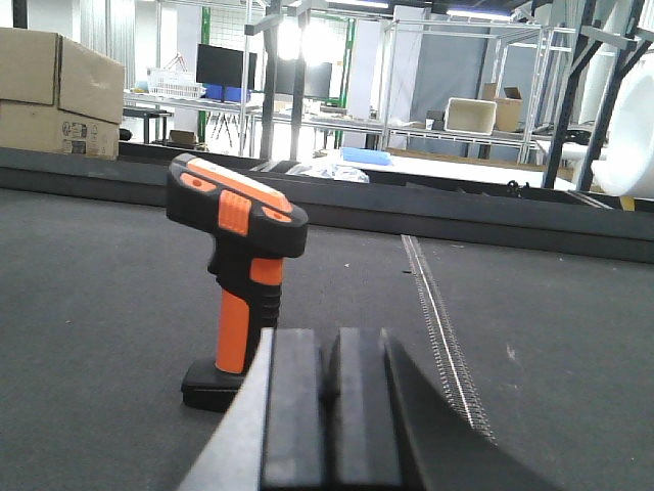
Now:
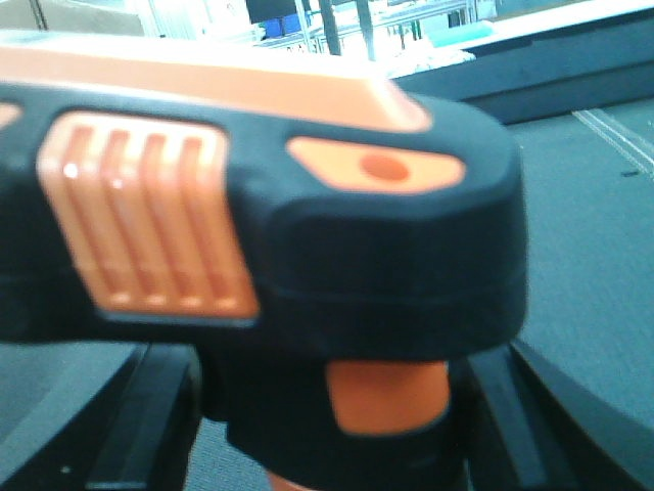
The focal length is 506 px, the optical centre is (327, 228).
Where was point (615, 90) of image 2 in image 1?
[427, 229]
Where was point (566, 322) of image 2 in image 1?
[340, 320]
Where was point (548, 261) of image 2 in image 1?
[346, 298]
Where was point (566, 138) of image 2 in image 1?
[389, 247]
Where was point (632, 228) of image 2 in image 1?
[391, 294]
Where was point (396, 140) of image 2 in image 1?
[282, 209]
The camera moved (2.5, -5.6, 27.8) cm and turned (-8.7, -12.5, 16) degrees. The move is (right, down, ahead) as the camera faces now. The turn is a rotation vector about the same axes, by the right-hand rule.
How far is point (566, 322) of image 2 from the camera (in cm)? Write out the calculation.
Match in image 1: (340, 320)
Lens distortion: small
With the camera's turn undone = (340, 320) rotated by (8.7, 12.5, -16) degrees = (466, 222)
Disparity in x = 466 − 566 = -100 px
Pixels from centre = 466 − 327 = 139 px
Depth = (focal length × move right − pixels from centre × move ahead) ÷ disparity = (506 × 2.5 − 139 × 27.8) ÷ (-100) = (1265 − 3864.2) ÷ (-100) = -2599.2 ÷ (-100) = 26.0 cm
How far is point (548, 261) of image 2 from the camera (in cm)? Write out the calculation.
Match in image 1: (346, 298)
Lens distortion: small
With the camera's turn undone = (346, 298) rotated by (8.7, 12.5, -16) degrees = (466, 199)
Disparity in x = 466 − 548 = -82 px
Pixels from centre = 466 − 327 = 139 px
Depth = (focal length × move right − pixels from centre × move ahead) ÷ disparity = (506 × 2.5 − 139 × 27.8) ÷ (-82) = (1265 − 3864.2) ÷ (-82) = -2599.2 ÷ (-82) = 31.7 cm
